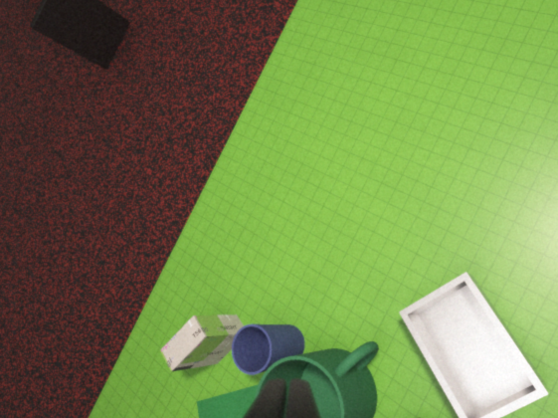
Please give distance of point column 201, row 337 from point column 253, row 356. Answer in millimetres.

Approx. 58 mm

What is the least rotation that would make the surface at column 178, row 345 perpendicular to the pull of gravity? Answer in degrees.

Approx. 0 deg

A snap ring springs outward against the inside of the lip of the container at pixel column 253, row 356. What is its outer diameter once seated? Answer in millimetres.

Approx. 43 mm

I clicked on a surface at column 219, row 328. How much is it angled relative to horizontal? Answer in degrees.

Approx. 90 deg

